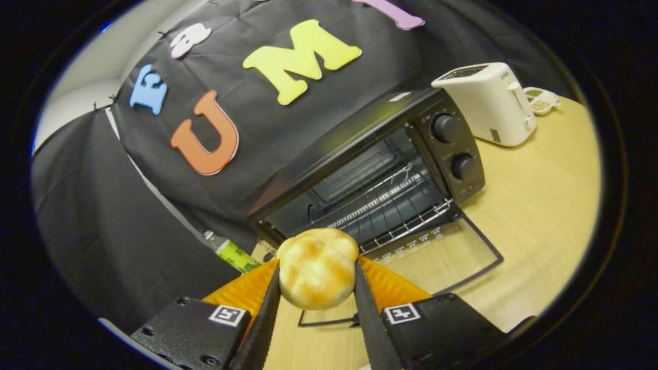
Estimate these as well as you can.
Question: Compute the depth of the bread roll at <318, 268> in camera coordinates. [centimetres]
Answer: 11.1cm

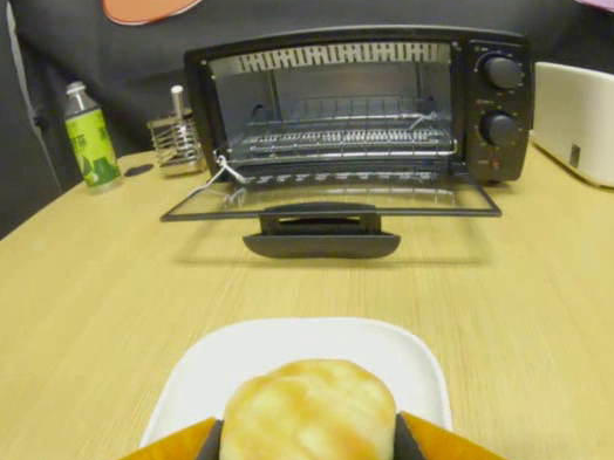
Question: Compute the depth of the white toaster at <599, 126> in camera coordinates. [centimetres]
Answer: 32.3cm

